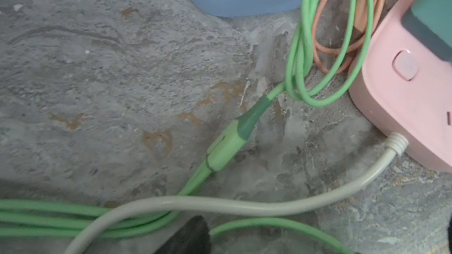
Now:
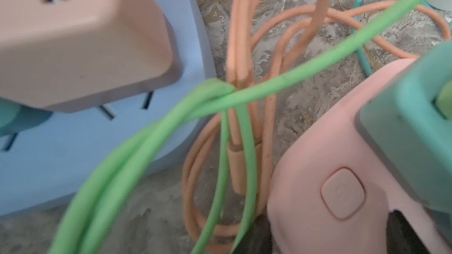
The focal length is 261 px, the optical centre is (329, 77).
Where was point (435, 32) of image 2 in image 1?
out of view
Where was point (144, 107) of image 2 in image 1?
out of view
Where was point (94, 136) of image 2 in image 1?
out of view
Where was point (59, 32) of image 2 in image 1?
out of view
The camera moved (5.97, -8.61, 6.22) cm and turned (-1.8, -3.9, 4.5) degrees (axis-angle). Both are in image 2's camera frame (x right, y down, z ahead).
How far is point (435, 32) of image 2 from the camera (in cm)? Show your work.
Same point in image 1: out of view, so can't triangulate
Depth by eye ≈ 16.3 cm
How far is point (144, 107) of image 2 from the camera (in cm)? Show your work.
Same point in image 1: out of view, so can't triangulate
Depth by eye ≈ 9.6 cm
